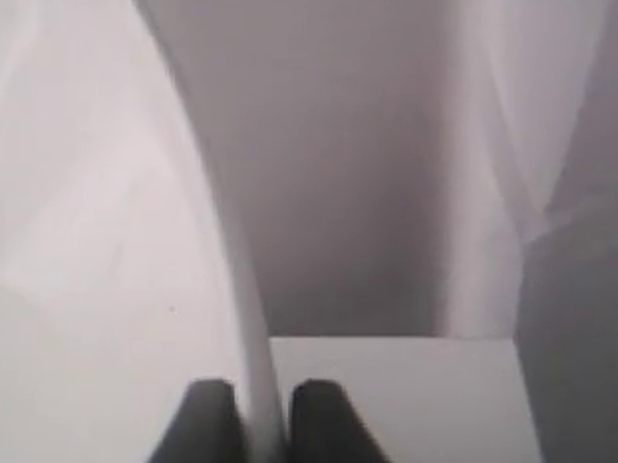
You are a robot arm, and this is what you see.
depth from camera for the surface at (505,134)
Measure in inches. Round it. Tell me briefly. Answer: Depth: 19 inches.
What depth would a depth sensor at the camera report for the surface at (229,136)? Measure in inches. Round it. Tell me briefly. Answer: Maybe 19 inches.
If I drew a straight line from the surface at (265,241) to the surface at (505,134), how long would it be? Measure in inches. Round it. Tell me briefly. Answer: ~5 inches
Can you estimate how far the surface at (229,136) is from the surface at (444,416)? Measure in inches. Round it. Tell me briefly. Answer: Estimated: 7 inches.
